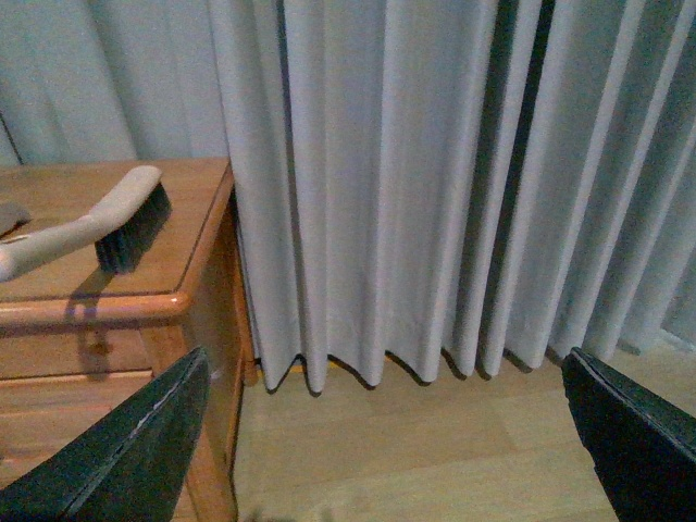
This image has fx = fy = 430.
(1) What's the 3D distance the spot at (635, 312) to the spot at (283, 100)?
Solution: 91.9 centimetres
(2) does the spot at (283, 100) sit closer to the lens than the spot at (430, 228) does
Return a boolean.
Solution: true
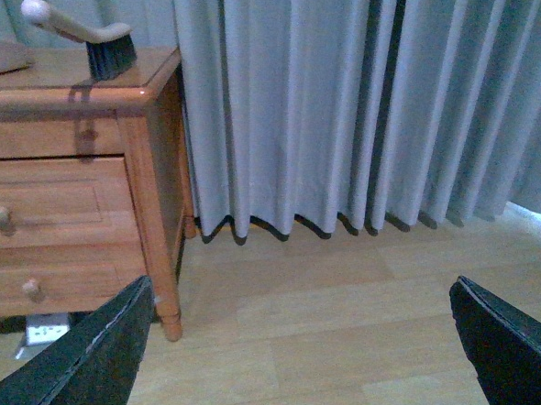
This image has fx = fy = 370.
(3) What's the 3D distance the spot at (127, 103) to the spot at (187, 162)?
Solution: 45.1 centimetres
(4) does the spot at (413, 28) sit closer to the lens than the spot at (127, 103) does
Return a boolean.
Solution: false
